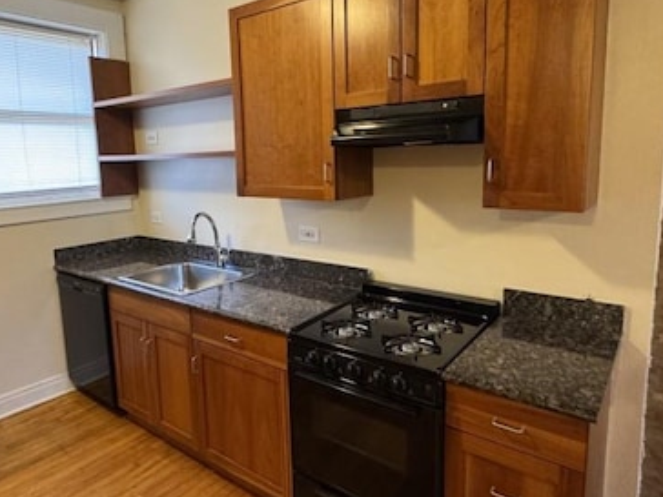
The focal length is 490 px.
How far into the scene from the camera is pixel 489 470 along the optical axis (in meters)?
1.57

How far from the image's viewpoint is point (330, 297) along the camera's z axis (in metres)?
2.35

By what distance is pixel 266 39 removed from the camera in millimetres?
2110

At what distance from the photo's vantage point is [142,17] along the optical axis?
124 inches

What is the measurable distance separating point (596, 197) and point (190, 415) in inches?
79.9

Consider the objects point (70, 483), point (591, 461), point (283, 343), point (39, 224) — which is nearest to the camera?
point (591, 461)

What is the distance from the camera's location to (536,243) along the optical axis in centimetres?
195

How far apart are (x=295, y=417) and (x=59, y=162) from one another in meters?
2.35

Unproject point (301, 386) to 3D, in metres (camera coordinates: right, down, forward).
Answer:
(-0.13, 0.53, 1.93)

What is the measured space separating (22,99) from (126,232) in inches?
42.5

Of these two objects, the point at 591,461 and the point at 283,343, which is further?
the point at 283,343

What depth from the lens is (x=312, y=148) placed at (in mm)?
2077

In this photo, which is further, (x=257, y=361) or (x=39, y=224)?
(x=39, y=224)

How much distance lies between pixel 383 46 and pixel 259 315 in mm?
1180

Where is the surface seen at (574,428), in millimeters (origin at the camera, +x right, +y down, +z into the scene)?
(647, 481, 1398)

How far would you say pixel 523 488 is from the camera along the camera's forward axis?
1.51 m

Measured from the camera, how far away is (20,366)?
117 inches

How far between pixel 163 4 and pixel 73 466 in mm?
2740

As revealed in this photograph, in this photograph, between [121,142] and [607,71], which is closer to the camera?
[607,71]

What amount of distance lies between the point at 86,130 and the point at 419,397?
2846 millimetres

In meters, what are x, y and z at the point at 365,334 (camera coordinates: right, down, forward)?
(0.12, 0.32, 1.90)

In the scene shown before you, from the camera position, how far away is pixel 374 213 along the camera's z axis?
2.34 metres

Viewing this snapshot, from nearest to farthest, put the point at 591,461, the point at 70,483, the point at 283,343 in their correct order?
the point at 591,461
the point at 283,343
the point at 70,483
